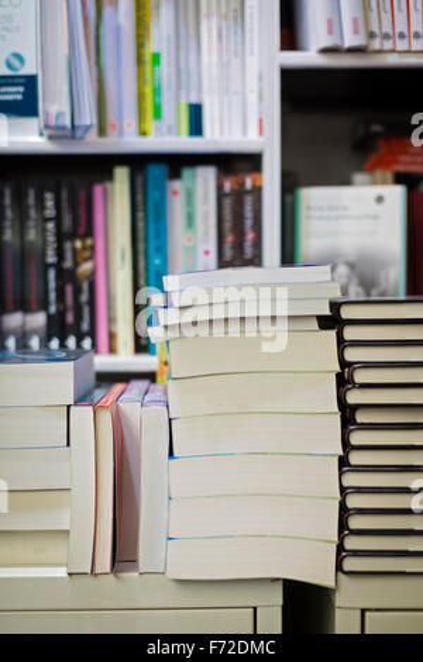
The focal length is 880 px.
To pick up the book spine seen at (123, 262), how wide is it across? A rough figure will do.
Looks like 0.02 m.
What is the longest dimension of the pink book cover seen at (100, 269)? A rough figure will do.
close to 0.22 m
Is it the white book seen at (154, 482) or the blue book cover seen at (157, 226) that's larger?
The blue book cover, at its longest.
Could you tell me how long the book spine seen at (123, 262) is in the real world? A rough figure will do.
close to 0.25 m
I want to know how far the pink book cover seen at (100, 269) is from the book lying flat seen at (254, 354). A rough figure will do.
Close to 0.34 m.
